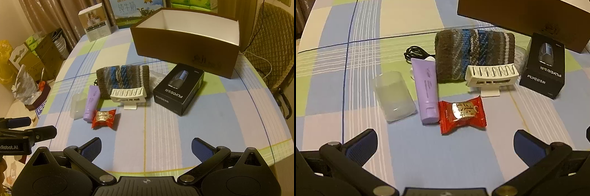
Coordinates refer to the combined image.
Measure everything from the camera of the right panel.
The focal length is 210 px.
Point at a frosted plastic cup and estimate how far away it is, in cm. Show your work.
Position in the image: (394, 95)
Opposite edges: (378, 102), (407, 89)
Size in pixels = √((407 - 378)² + (102 - 89)²) = 32 px
True size ≈ 5.4 cm
Depth = focal length · true size / size in pixels = 210 · 5.4 / 32 = 35.4 cm
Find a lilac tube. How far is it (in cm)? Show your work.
Position in the image: (427, 89)
Opposite edges: (416, 91), (437, 89)
Size in pixels = √((437 - 416)² + (91 - 89)²) = 21 px
True size ≈ 3.3 cm
Depth = focal length · true size / size in pixels = 210 · 3.3 / 21 = 33.0 cm
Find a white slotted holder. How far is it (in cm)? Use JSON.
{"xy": [491, 76], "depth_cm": 33.0}
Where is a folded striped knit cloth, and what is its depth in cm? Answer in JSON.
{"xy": [474, 53], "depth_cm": 35.0}
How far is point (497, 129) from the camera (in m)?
0.318
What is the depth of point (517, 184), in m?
0.063
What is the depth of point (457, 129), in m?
0.313
